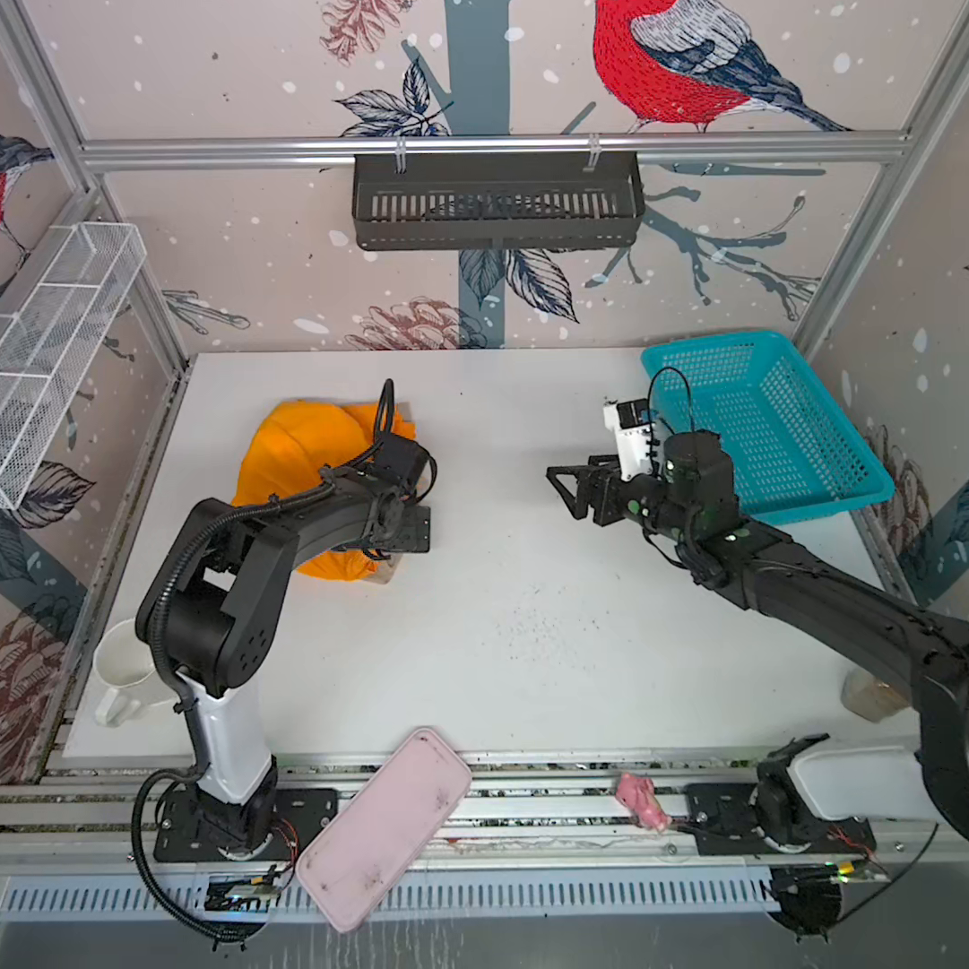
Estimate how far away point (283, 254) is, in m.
1.102
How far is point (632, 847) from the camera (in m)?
0.735
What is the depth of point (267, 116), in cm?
92.5
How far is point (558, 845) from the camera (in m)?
0.734
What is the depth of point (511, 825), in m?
0.756
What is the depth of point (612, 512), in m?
0.764
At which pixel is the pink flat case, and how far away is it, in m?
(354, 869), 0.685 m
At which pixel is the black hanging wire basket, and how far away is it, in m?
(592, 197), 0.952 m
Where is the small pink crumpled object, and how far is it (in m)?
(640, 794), 0.729 m
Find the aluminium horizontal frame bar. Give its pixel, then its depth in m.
(99, 151), 0.938 m
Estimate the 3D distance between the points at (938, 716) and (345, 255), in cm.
96.7
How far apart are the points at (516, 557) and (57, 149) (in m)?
0.874
